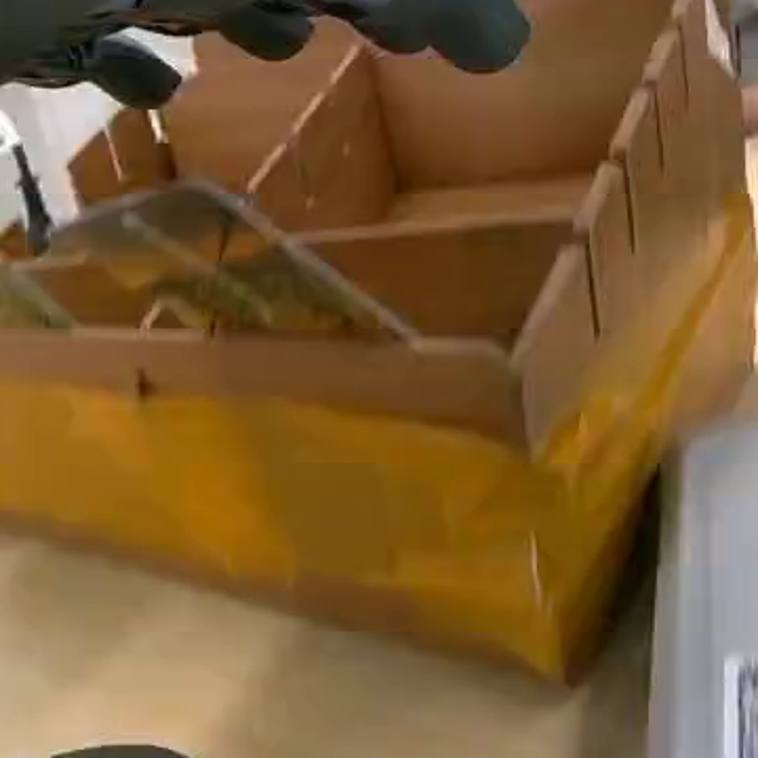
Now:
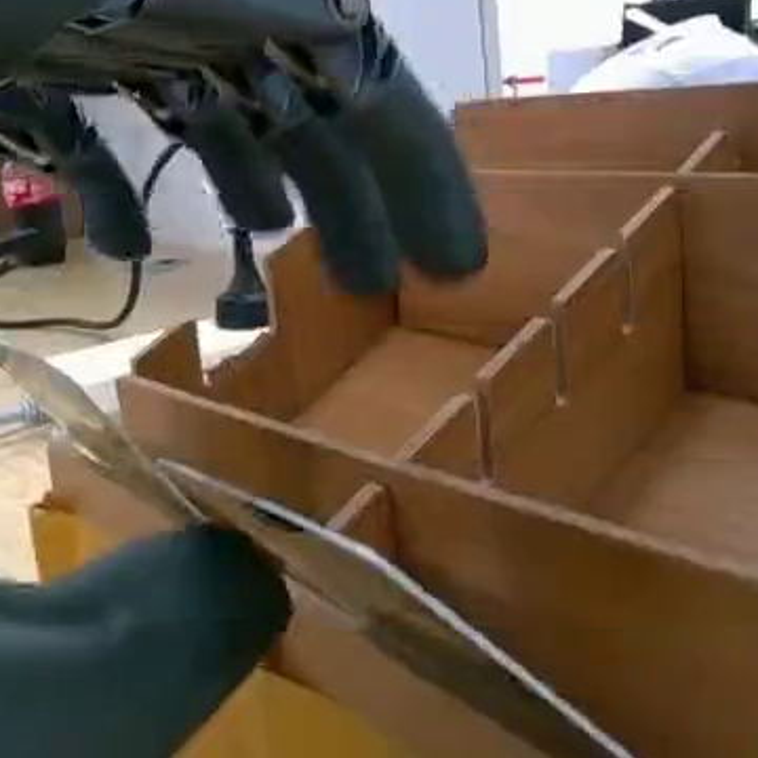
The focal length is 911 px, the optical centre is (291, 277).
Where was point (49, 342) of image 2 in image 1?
out of view
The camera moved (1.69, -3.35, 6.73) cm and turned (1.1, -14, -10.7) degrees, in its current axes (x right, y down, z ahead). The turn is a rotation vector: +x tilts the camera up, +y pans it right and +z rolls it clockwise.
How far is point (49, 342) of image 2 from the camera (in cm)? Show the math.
Same point in image 1: out of view, so can't triangulate
Depth by eye ≈ 59.8 cm
